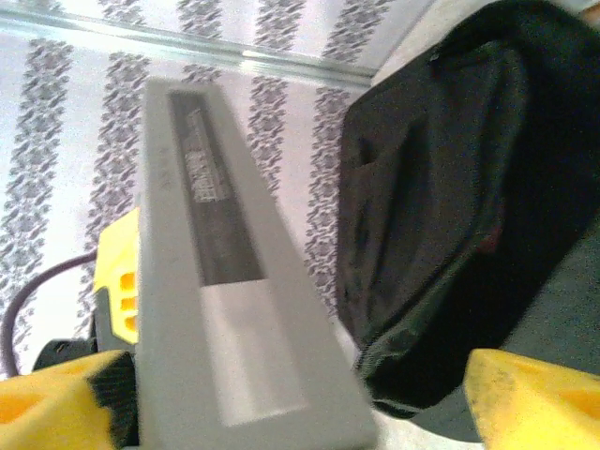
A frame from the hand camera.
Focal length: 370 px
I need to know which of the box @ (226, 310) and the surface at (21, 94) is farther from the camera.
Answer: The surface at (21, 94) is the farther one.
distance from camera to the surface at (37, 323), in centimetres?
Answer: Roughly 62.0 cm.
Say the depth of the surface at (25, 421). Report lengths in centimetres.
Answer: Approximately 6.0 cm.
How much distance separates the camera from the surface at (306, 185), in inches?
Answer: Roughly 29.4 in from the viewpoint.
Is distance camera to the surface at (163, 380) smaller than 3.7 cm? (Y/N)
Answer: N
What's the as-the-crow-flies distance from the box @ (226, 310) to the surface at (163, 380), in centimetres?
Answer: ~1.7 cm
